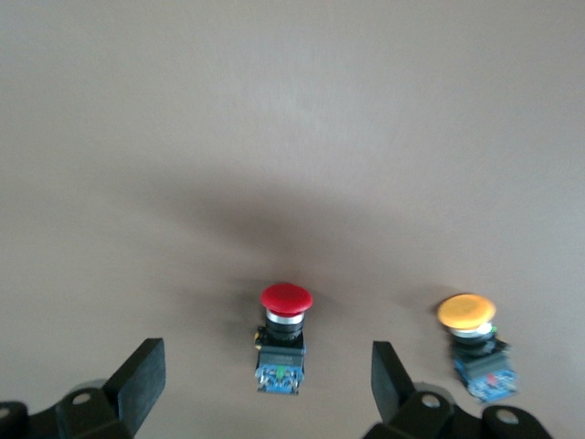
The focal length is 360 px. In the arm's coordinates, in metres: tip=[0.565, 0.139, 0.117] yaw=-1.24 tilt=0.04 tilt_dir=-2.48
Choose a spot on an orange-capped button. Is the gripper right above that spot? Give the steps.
Orange-capped button: at (466, 313)
Going straight down, the gripper lands at: (277, 274)
Gap right in the picture ≈ 0.142 m
Gap up in the picture ≈ -0.027 m
Picture right, in the arm's axes = (cos(yaw), sin(yaw)) = (cos(-1.24), sin(-1.24)) = (0.325, -0.946)
Picture up, in the arm's axes = (-sin(yaw), cos(yaw)) = (0.946, 0.325)
Move = gap right × picture right + gap up × picture up = 0.142 × (0.325, -0.946) + (-0.027) × (0.946, 0.325) = (0.021, -0.143) m
Target = tip + move = (0.565, 0.139) + (0.021, -0.143) = (0.586, -0.004) m
Distance to move = √(0.021² + (-0.143)²) = 0.145 m
Lined up (within 0.02 m)? 0.145 ≥ 0.02, so no
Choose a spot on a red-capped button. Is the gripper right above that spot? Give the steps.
Red-capped button: at (285, 297)
Going straight down, the gripper lands at: (277, 274)
Gap right in the picture ≈ 0.006 m
Gap up in the picture ≈ -0.013 m
Picture right, in the arm's axes = (cos(yaw), sin(yaw)) = (cos(-1.24), sin(-1.24)) = (0.325, -0.946)
Picture up, in the arm's axes = (-sin(yaw), cos(yaw)) = (0.946, 0.325)
Move = gap right × picture right + gap up × picture up = 0.006 × (0.325, -0.946) + (-0.013) × (0.946, 0.325) = (-0.010, -0.010) m
Target = tip + move = (0.565, 0.139) + (-0.010, -0.010) = (0.555, 0.129) m
Distance to move = √((-0.010)² + (-0.010)²) = 0.014 m
Lined up (within 0.02 m)? 0.014 < 0.02, so yes
